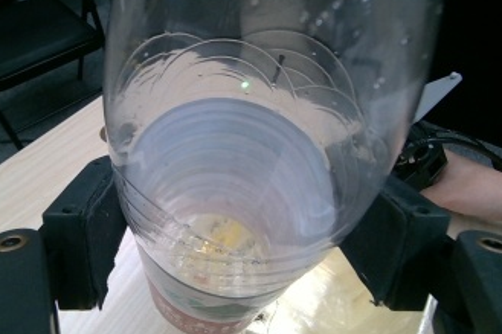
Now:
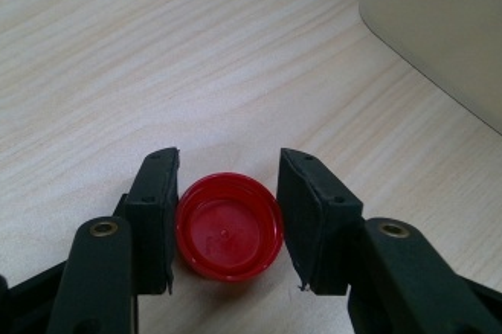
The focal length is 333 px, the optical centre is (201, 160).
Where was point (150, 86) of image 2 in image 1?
out of view
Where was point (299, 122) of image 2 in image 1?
out of view
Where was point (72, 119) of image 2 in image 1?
out of view
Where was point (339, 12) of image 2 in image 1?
[173, 329]
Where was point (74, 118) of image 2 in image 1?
out of view
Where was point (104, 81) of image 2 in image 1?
out of view
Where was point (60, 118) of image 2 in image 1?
out of view
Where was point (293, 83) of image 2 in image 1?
out of view
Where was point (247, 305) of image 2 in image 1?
out of view
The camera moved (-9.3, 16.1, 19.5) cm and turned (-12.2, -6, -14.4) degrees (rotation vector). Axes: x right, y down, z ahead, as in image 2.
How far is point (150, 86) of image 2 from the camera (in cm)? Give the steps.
Same point in image 1: out of view, so can't triangulate
Depth ≈ 13.5 cm
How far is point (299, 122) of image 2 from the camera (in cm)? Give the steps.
Same point in image 1: out of view, so can't triangulate
Depth ≈ 13.1 cm
